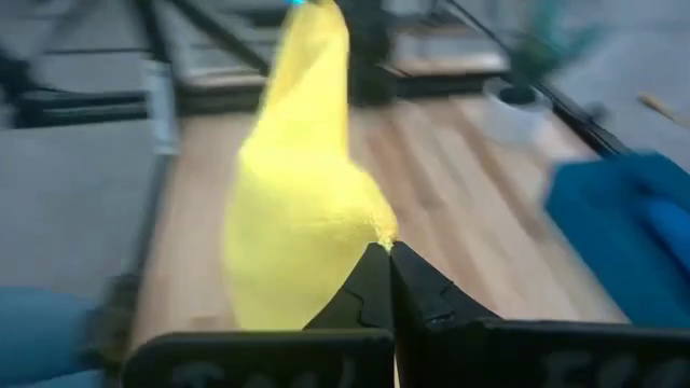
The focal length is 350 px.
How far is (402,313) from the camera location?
3.14 inches

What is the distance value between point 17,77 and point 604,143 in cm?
100.0

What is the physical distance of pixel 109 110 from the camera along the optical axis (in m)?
0.617

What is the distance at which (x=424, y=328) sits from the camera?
65 mm

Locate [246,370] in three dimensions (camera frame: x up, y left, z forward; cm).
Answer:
(-1.8, 1.0, 3.6)

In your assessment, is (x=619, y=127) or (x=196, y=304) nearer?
(x=196, y=304)

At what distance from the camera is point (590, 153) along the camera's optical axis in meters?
0.624

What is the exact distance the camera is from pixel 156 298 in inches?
15.79

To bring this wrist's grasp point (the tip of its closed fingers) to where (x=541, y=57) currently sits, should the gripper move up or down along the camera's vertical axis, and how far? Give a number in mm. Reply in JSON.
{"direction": "up", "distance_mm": 229}

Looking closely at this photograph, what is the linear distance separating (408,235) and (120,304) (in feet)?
1.123

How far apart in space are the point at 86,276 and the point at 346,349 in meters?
1.449

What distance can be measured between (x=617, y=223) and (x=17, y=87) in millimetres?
945

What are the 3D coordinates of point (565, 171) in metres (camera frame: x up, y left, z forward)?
(0.034, -0.328, 0.511)

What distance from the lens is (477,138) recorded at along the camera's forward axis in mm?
644

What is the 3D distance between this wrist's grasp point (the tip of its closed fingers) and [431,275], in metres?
0.030

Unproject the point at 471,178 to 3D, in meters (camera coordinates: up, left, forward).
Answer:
(0.027, -0.210, 0.566)

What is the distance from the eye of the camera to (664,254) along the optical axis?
46.3cm

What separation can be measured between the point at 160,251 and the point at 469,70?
2.270 feet

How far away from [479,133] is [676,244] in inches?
12.77

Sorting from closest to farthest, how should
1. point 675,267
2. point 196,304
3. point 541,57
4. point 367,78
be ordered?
1. point 196,304
2. point 675,267
3. point 541,57
4. point 367,78

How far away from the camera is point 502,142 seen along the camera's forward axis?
634 millimetres

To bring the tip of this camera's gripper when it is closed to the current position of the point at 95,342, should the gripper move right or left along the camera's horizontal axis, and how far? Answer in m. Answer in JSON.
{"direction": "left", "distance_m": 0.230}

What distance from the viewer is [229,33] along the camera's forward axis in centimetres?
56.0

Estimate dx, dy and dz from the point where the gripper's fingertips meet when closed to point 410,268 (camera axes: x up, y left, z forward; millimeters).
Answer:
(1, -6, -24)

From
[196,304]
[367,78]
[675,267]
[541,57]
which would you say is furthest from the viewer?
[367,78]

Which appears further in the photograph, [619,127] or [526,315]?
[619,127]

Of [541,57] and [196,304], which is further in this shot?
[541,57]
